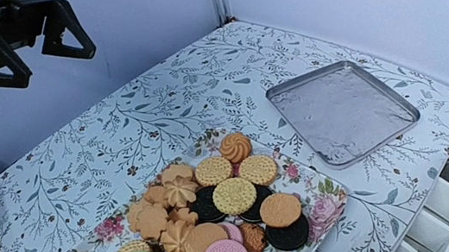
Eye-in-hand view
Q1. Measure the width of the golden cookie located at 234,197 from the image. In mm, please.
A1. roughly 46 millimetres

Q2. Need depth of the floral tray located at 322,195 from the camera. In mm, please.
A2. roughly 308 millimetres

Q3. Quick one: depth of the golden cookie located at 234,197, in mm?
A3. roughly 313 millimetres

